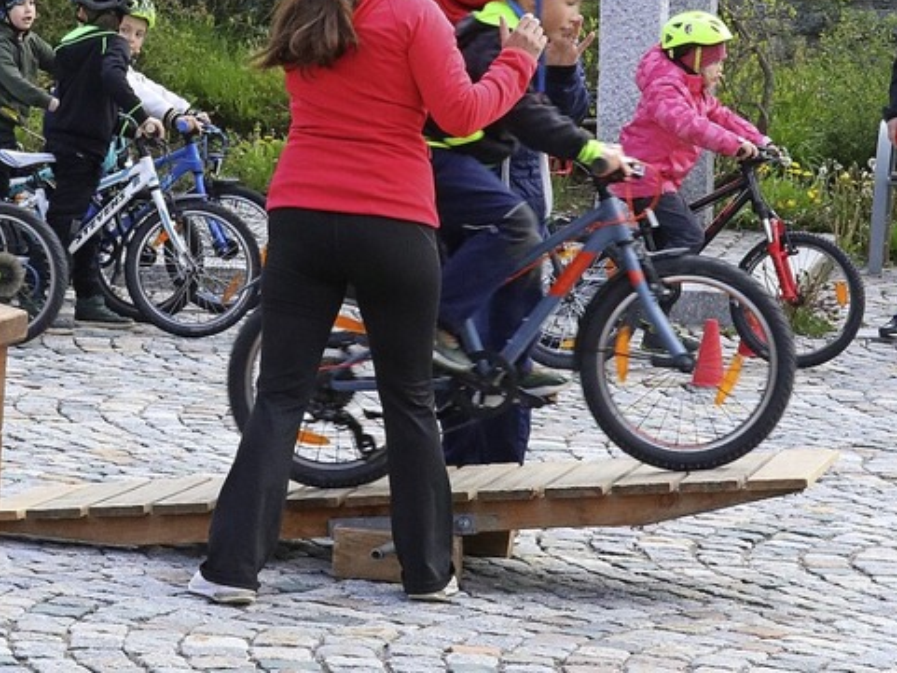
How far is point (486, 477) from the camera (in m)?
6.78
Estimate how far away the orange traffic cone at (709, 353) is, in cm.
713.7
